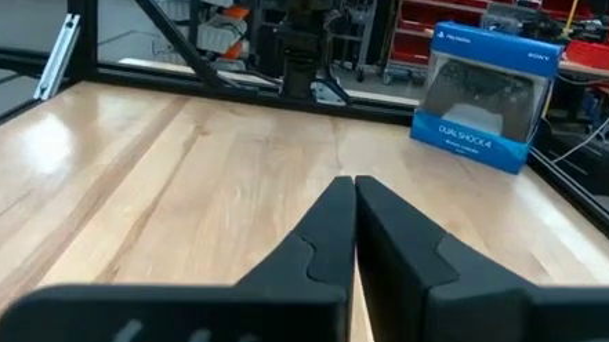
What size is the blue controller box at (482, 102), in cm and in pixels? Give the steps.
Real size ~ 17.9 cm
Endpoints: (470, 157), (499, 34)
Size in the image = sqrt((499 - 470)**2 + (157 - 34)**2) = 126 px
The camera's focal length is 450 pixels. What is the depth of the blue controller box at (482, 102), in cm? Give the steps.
Depth = focal length * real size / size in the image = 450 * 17.9 / 126 = 63.9 cm
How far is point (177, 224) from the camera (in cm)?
39.6
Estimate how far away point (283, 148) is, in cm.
58.9
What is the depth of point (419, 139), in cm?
69.4
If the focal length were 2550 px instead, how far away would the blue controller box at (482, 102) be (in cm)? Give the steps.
Depth = focal length * real size / size in the image = 2550 * 17.9 / 126 = 362.3 cm
